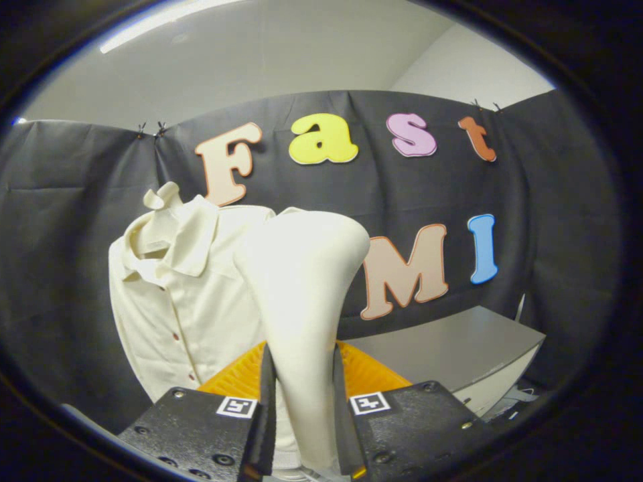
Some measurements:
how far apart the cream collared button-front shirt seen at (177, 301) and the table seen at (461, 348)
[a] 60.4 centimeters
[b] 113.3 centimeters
[a] 60.4 centimeters
